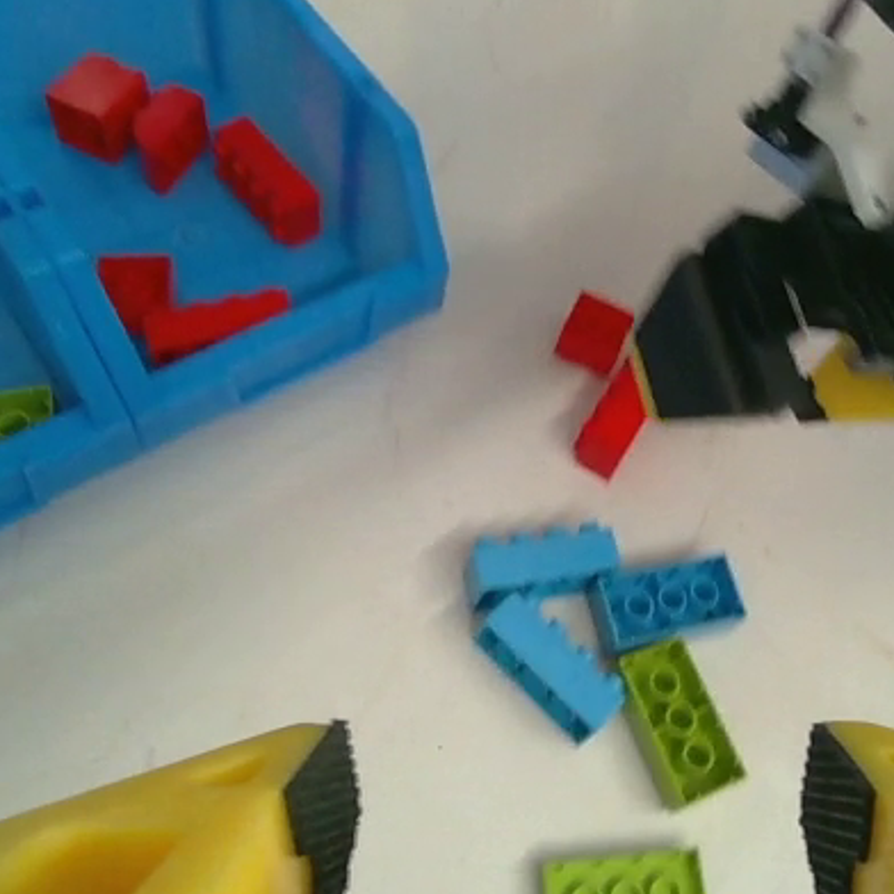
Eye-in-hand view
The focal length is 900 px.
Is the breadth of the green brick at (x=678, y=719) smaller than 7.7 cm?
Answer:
yes
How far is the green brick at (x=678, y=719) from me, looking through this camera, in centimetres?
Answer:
37.9
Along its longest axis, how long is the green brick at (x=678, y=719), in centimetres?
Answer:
6.4
